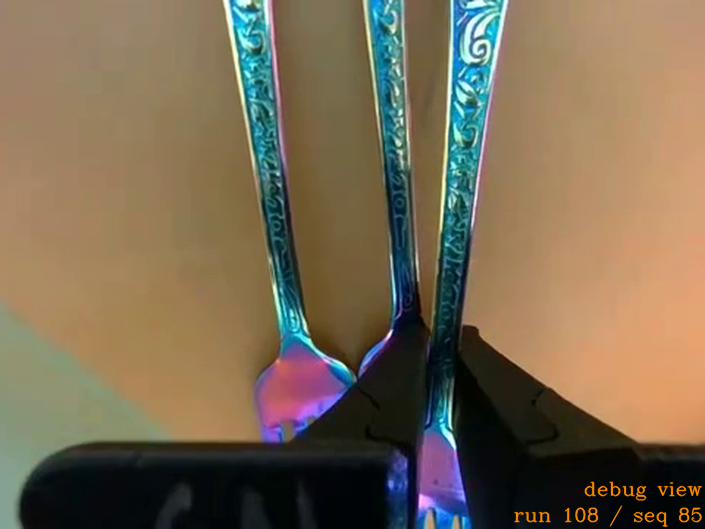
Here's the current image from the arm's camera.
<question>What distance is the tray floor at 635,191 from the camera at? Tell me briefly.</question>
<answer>Depth: 0.088 metres.</answer>
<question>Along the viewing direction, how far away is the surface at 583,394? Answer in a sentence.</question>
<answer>The depth is 0.110 metres.</answer>
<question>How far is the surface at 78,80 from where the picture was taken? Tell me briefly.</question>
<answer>Around 0.075 metres.</answer>
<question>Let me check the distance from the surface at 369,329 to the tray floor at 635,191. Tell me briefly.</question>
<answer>Around 0.060 metres, point to point.</answer>
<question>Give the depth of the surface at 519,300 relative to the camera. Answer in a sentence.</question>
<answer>It's 0.097 metres away.</answer>
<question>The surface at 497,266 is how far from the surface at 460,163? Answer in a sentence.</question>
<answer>They're about 0.022 metres apart.</answer>
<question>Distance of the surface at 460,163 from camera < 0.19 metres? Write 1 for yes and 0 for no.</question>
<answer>1</answer>
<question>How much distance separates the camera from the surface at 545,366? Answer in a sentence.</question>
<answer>The surface at 545,366 sits about 0.106 metres away.</answer>
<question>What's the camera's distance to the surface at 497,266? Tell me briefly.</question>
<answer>Close to 0.093 metres.</answer>
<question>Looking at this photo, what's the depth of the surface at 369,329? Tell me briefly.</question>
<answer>Looks like 0.101 metres.</answer>
